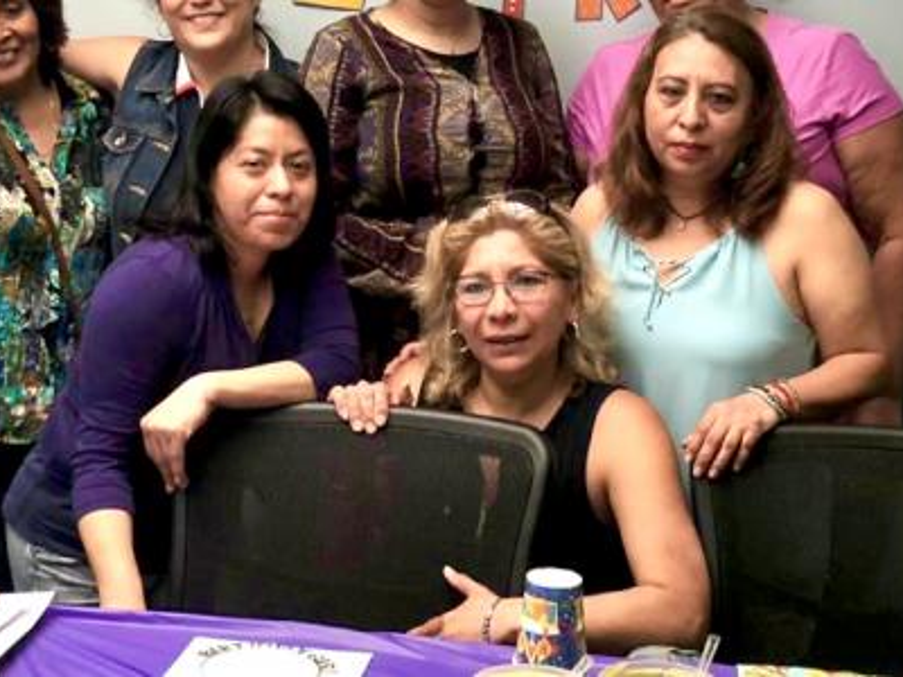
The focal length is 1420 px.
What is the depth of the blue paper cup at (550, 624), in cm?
136.2
